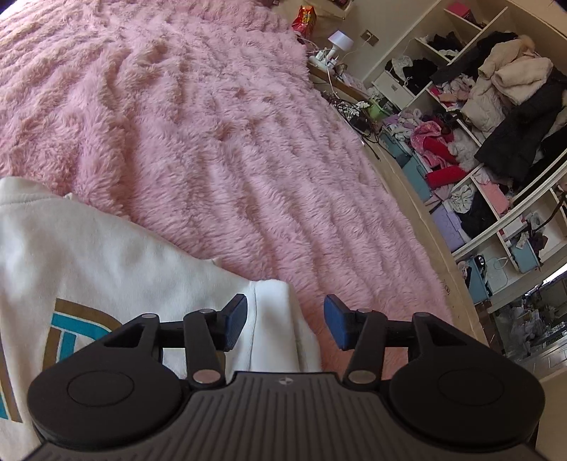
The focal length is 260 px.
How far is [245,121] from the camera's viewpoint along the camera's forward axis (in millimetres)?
393

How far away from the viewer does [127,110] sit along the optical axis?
10.11 inches

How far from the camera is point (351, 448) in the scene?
0.128 ft

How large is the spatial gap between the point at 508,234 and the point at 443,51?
1635 mm

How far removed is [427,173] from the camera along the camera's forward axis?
1.565 meters

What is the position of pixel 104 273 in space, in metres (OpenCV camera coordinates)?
(-0.131, 0.026, 0.158)

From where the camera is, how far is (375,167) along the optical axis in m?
0.778

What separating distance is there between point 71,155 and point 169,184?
111mm

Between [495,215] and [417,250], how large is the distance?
1235mm

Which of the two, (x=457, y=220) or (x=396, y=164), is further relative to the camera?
(x=457, y=220)

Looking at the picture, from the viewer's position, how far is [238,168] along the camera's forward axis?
12.55 inches

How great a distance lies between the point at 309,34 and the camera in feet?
3.972

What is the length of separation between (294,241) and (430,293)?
29.7cm

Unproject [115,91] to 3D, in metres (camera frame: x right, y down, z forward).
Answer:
(-0.231, -0.198, 0.265)

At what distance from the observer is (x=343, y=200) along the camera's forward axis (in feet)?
1.341

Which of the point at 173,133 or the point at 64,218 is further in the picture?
the point at 173,133

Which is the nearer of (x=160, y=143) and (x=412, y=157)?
(x=160, y=143)

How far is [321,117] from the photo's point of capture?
2.011 feet

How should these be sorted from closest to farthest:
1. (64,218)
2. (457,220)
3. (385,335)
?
1. (385,335)
2. (64,218)
3. (457,220)

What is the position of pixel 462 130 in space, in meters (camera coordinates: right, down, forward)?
(1.287, -0.779, 1.500)

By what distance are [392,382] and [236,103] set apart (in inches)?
18.33

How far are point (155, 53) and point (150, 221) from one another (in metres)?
0.415

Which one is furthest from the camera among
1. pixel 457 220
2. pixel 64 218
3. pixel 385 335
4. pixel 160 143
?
pixel 457 220
